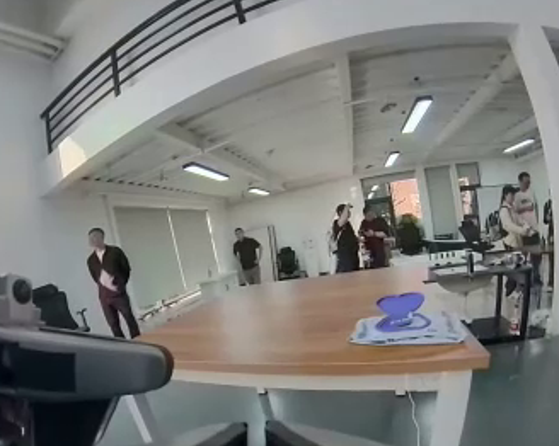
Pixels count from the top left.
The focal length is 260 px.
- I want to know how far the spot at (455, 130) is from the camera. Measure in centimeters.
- 431.3 centimeters.
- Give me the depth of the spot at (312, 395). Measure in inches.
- 54.5 inches.
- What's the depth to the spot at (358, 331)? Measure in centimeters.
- 52.7 centimeters.
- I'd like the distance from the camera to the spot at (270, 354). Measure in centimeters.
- 50.7 centimeters.
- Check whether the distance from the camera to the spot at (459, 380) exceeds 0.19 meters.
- Yes.
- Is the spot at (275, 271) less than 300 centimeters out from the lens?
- No.
